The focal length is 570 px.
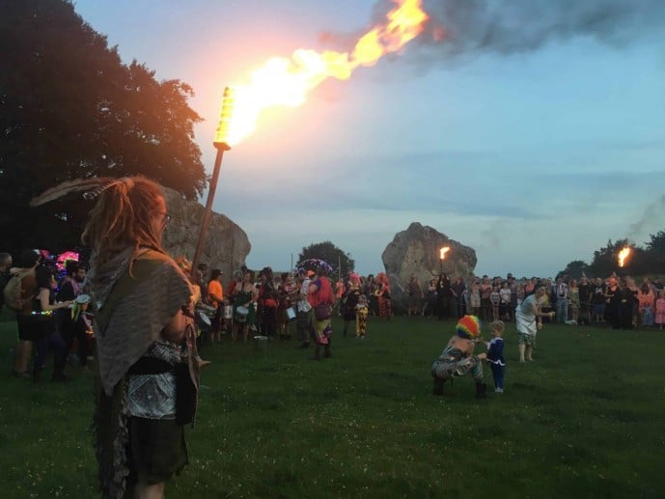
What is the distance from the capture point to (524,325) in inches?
539

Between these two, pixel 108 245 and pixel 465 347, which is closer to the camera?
pixel 108 245

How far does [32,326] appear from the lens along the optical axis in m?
9.86

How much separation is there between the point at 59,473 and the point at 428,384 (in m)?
6.64

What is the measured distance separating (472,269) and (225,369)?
25656mm

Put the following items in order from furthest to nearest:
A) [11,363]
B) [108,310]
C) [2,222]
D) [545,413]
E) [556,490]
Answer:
[2,222] > [11,363] > [545,413] > [556,490] > [108,310]

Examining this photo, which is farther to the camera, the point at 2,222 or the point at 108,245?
the point at 2,222

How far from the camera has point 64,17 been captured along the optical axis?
27656 millimetres

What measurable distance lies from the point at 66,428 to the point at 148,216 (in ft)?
17.5

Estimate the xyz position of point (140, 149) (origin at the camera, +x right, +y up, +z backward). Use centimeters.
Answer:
(-981, 513, -2930)

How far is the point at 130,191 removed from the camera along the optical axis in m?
3.18

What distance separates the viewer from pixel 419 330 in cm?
2080

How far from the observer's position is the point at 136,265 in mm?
3045

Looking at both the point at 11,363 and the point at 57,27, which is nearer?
the point at 11,363

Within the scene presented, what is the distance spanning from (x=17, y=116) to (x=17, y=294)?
1918 cm

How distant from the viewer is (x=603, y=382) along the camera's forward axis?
36.8ft

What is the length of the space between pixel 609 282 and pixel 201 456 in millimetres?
22805

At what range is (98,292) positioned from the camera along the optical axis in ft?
10.2

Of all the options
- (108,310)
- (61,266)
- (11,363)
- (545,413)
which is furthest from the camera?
(61,266)

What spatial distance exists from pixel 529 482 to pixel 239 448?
3.17m

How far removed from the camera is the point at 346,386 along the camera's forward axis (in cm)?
1023

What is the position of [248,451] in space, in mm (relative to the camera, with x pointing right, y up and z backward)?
(-955, -2294, -6520)

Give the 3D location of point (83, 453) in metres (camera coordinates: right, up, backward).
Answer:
(-2.77, -2.27, -6.38)
